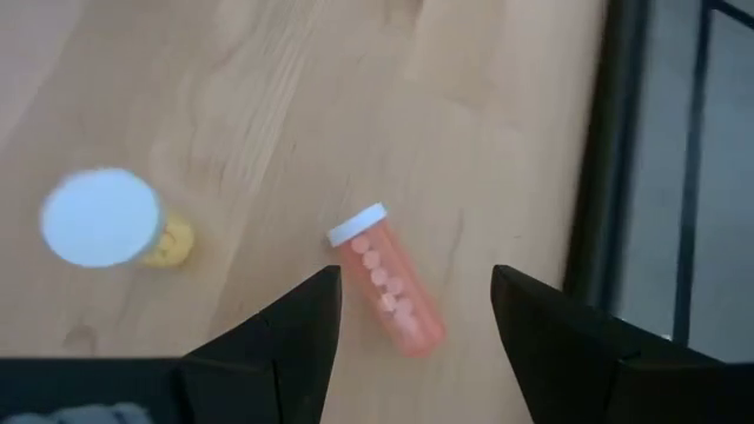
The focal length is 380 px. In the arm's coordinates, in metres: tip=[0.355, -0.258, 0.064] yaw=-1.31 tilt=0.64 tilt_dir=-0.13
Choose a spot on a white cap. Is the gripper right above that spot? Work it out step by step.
White cap: pixel (358, 224)
Where the gripper would land: (370, 285)
Offset right in the picture ≈ -0.007 m
Offset up in the picture ≈ 0.024 m
Picture right, in the arm's axes = (cos(yaw), sin(yaw)) = (cos(-1.31), sin(-1.31)) = (0.258, -0.966)
Picture up, in the arm's axes = (-sin(yaw), cos(yaw)) = (0.966, 0.258)
Move = offset right · picture right + offset up · picture up = -0.007 · (0.258, -0.966) + 0.024 · (0.966, 0.258) = (0.021, 0.013) m
Target = tip + move = (0.355, -0.258) + (0.021, 0.013) = (0.376, -0.245) m
Length of the move = √(0.021² + 0.013²) = 0.025 m
Lined up (within 0.02 m)? 0.025 ≥ 0.02, so no
